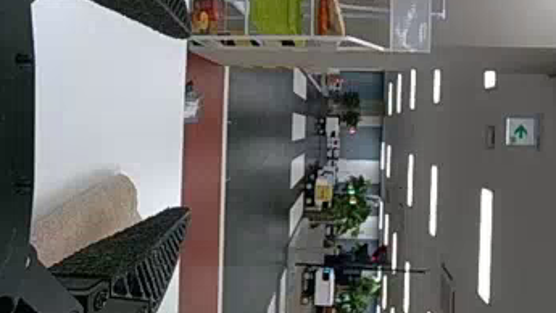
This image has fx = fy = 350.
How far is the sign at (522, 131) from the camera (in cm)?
285.6
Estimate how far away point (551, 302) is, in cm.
268.7
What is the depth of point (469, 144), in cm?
464.2
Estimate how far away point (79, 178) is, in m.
0.366
